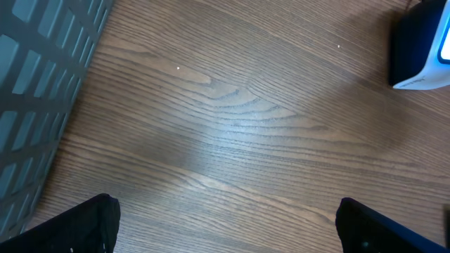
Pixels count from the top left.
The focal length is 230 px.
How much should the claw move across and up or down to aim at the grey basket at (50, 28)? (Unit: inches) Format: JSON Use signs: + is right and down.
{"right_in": -4.1, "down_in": -2.6}
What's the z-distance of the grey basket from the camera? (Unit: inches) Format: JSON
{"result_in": 5.3}
